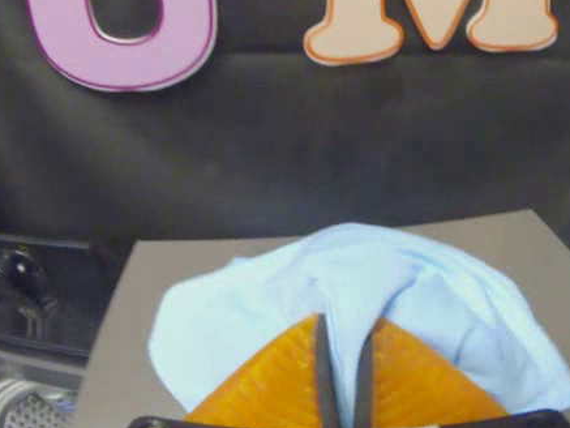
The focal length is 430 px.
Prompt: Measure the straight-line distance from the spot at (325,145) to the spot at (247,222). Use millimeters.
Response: 186 millimeters

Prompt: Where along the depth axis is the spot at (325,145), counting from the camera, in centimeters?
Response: 54.3 centimeters

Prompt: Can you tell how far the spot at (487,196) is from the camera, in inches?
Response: 23.5 inches

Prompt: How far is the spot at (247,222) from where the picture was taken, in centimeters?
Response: 64.0 centimeters

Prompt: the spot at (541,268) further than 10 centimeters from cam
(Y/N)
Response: Y

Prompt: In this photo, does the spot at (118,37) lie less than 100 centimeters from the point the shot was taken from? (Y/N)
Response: Y

